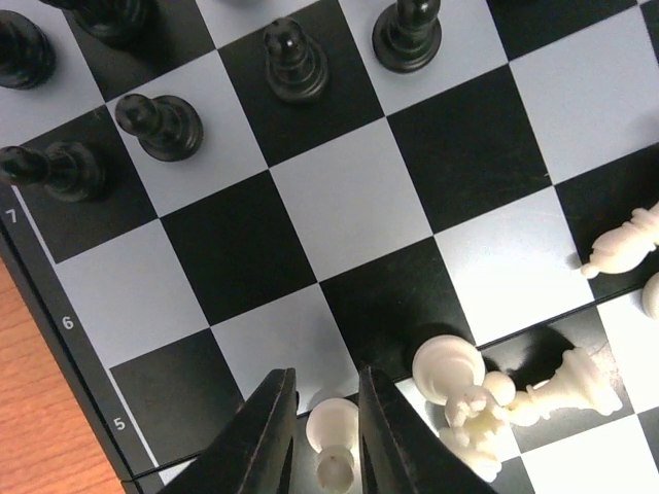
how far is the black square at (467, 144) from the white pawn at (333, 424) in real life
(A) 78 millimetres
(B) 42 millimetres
(A)

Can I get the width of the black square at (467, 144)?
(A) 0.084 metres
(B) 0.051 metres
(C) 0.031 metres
(C)

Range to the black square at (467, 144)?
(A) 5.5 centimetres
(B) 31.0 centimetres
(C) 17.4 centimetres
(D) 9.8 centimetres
(D)

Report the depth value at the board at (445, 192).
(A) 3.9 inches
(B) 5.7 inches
(A)

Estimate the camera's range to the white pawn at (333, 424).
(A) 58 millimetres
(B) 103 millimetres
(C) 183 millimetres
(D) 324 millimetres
(B)

